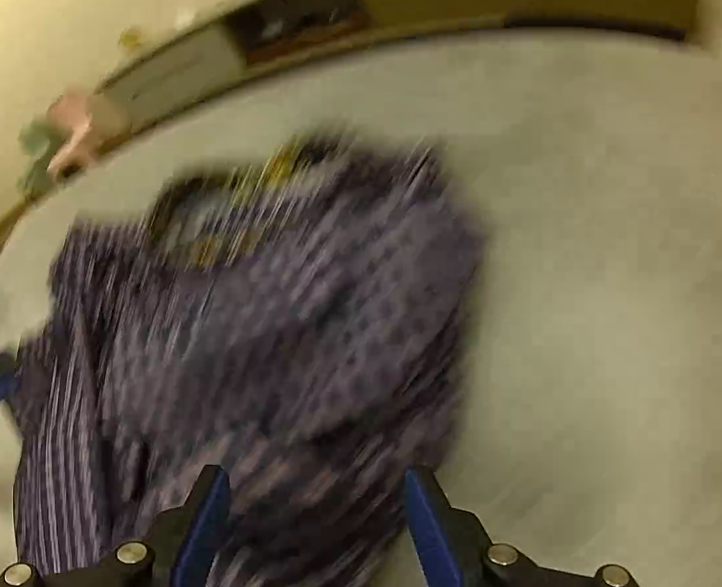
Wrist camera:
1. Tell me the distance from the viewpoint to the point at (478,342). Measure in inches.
8.5in
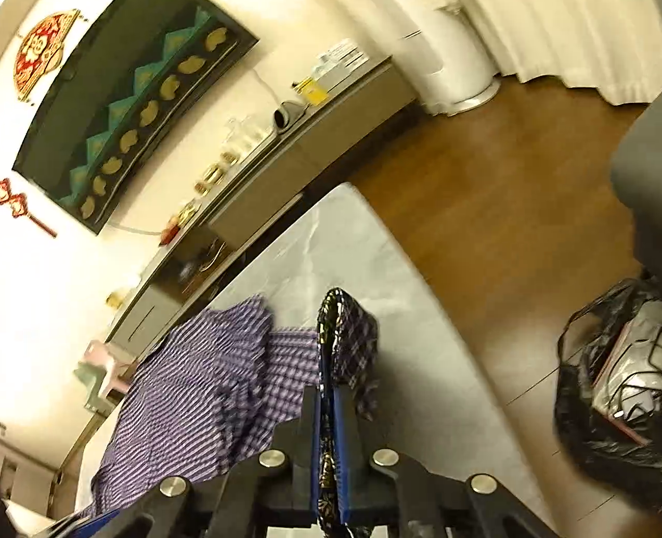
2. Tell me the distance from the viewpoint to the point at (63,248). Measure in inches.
56.9in
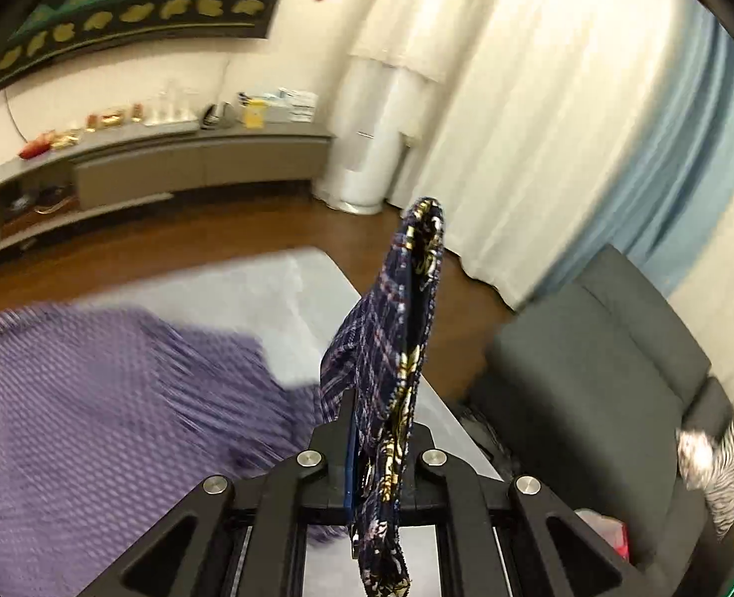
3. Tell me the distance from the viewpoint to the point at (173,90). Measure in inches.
36.6in
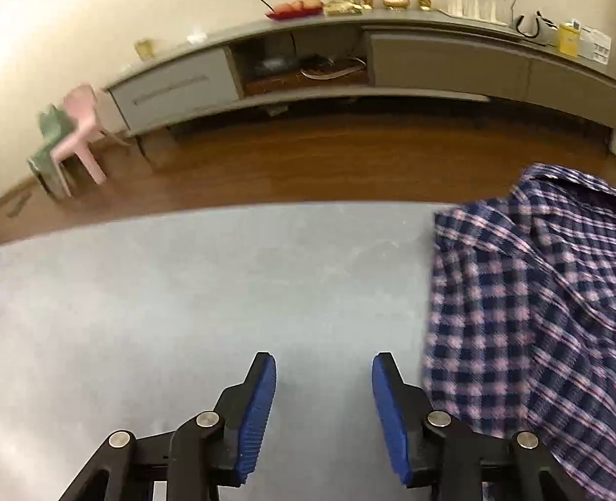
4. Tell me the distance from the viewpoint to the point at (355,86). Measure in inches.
38.1in
